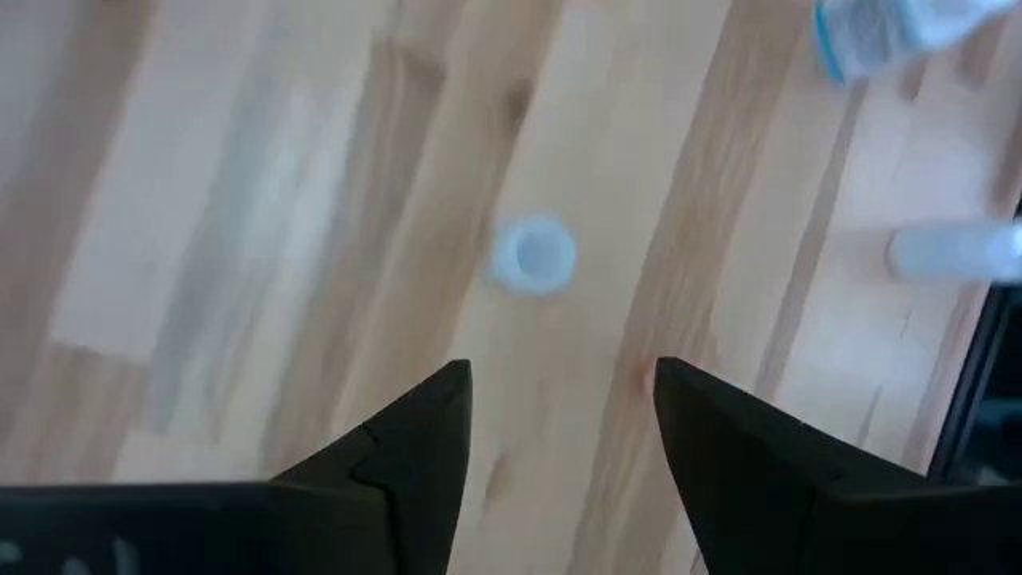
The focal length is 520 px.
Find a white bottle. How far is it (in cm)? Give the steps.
Pixel: (960, 253)
Edge pixels: (954, 224), (954, 280)
Span in pixels = 280 - 224 = 56 px
Actual span: about 3.1 cm
Distance from the camera = focal length * actual span / span in pixels = 520 * 3.1 / 56 = 28.8 cm
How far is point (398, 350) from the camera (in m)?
0.26
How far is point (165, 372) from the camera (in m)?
0.24
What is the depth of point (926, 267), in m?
0.30
